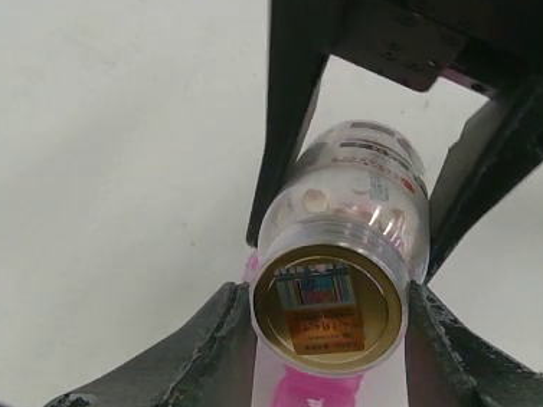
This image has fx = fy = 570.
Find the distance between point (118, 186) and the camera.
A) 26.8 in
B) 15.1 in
B
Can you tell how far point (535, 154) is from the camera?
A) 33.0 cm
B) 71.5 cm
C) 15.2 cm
C
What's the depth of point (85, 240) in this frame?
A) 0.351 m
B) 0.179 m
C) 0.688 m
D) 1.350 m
A
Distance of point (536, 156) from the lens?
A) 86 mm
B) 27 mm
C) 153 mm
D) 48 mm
C
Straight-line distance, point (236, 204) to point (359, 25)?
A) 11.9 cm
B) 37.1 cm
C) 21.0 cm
C
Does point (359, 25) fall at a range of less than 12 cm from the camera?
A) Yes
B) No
B
